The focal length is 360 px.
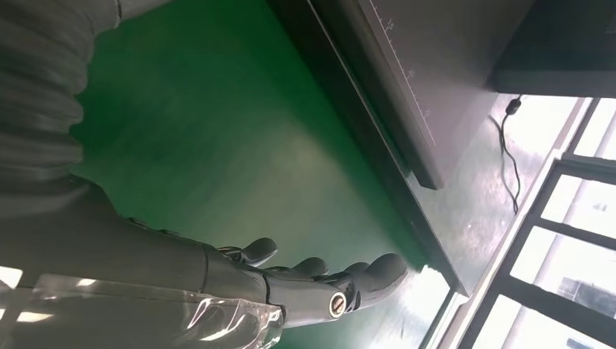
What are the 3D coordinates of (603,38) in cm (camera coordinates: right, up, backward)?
(25.2, 11.6, -29.3)

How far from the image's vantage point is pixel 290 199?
1.077ft

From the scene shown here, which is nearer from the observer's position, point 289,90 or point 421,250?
point 289,90

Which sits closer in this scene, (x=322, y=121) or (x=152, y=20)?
(x=152, y=20)

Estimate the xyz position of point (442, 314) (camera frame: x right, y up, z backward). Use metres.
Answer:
(0.214, -0.223, -0.556)

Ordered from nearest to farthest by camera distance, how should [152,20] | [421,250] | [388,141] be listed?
1. [152,20]
2. [388,141]
3. [421,250]

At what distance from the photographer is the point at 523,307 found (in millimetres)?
1489

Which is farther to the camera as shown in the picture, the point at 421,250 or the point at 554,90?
the point at 421,250

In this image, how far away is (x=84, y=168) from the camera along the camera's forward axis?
22.5 centimetres

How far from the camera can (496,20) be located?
12.62 inches

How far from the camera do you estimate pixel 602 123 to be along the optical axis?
1.565 m

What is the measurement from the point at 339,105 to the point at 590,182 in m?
1.722

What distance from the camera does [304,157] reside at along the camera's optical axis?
0.326 metres

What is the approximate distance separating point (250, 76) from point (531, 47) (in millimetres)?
266

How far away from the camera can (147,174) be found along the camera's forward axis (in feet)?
0.815

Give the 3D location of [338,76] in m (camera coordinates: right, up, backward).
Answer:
(0.024, 0.079, -0.283)

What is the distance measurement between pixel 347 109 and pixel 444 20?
10.4 centimetres

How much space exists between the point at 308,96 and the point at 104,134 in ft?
0.530

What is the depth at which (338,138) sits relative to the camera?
34.5cm

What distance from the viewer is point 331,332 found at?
409 millimetres

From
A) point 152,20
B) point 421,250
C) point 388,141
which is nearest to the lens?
point 152,20

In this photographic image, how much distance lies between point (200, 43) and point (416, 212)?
0.903ft

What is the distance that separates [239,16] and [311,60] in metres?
0.067
